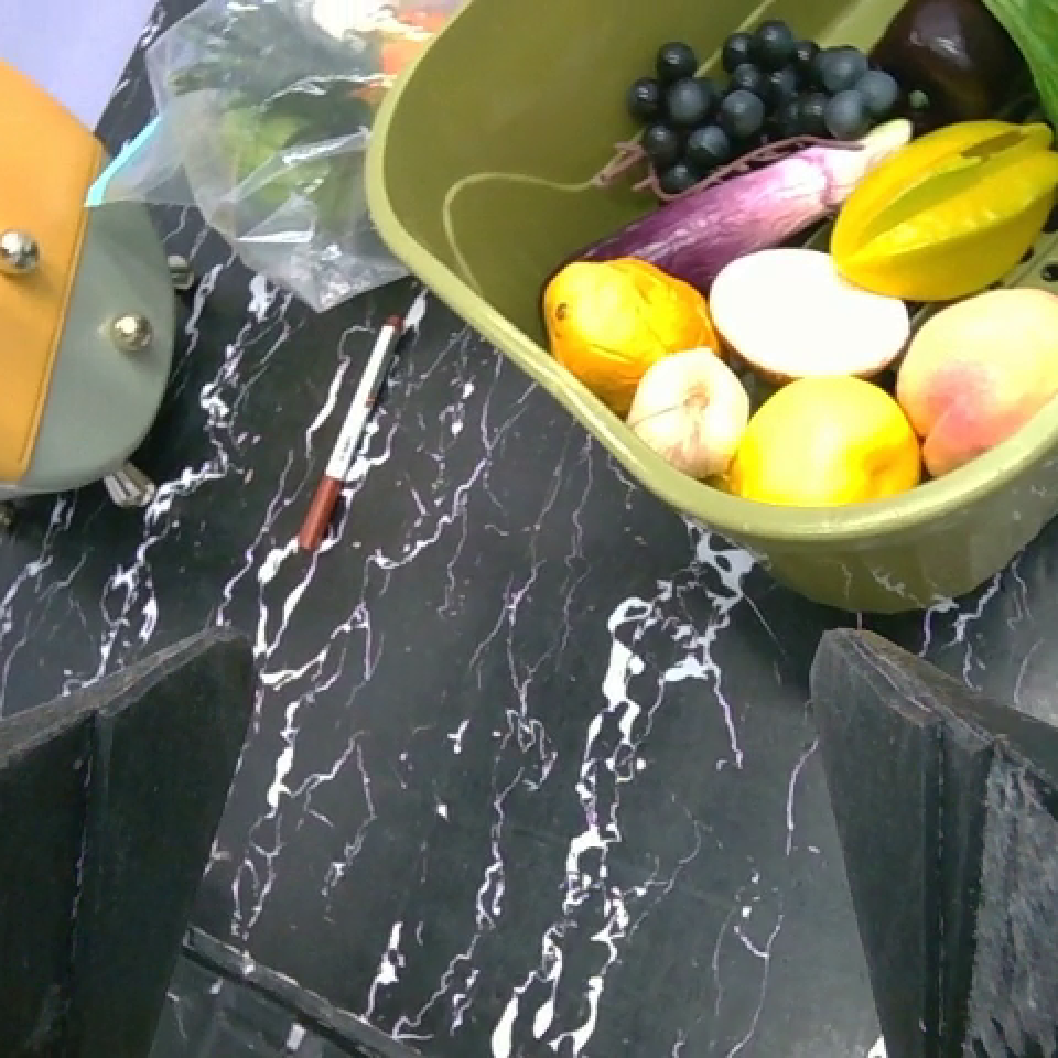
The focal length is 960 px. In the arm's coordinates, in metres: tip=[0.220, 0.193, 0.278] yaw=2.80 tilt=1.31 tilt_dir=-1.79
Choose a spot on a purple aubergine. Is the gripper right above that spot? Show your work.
Purple aubergine: at (735, 219)
Where the gripper would land: (838, 820)
Error right in the picture ≈ -0.003 m
Error up in the picture ≈ 0.241 m
Picture right, in the arm's axes = (cos(yaw), sin(yaw)) = (cos(2.80), sin(2.80)) = (-0.942, 0.335)
Picture up, in the arm's axes = (-sin(yaw), cos(yaw)) = (-0.335, -0.942)
Move = error right · picture right + error up · picture up = -0.003 · (-0.942, 0.335) + 0.241 · (-0.335, -0.942) = (-0.078, -0.228) m
New position = tip + move = (0.220, 0.193) + (-0.078, -0.228) = (0.142, -0.035) m
Distance to move = √((-0.078)² + (-0.228)²) = 0.241 m
Lined up (within 0.02 m)? 0.241 ≥ 0.02, so no
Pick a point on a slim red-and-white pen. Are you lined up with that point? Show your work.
Slim red-and-white pen: at (397, 329)
Where the gripper would land: (838, 820)
Error right in the picture ≈ -0.212 m
Error up in the picture ≈ 0.281 m
Picture right, in the arm's axes = (cos(yaw), sin(yaw)) = (cos(2.80), sin(2.80)) = (-0.942, 0.335)
Picture up, in the arm's axes = (-sin(yaw), cos(yaw)) = (-0.335, -0.942)
Move = error right · picture right + error up · picture up = -0.212 · (-0.942, 0.335) + 0.281 · (-0.335, -0.942) = (0.106, -0.336) m
New position = tip + move = (0.220, 0.193) + (0.106, -0.336) = (0.326, -0.143) m
Distance to move = √(0.106² + (-0.336)²) = 0.352 m
Lined up (within 0.02 m)? 0.352 ≥ 0.02, so no
